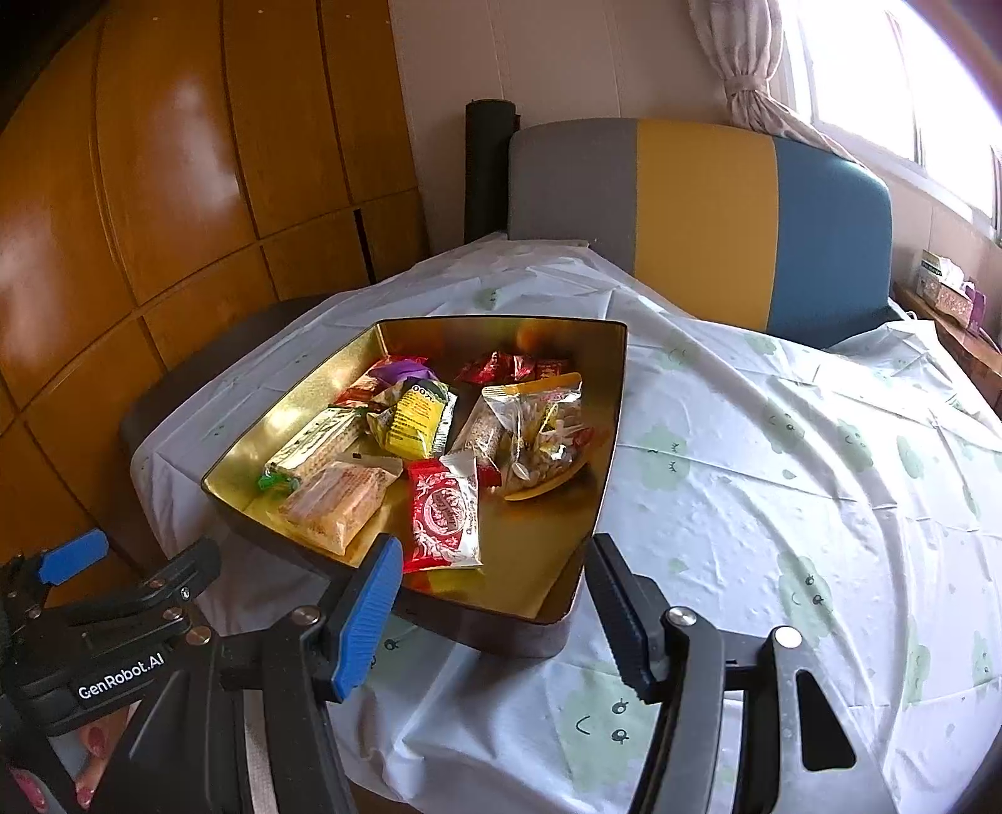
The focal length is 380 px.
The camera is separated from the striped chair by 72.4 cm.
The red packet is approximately 4.0 cm in width.
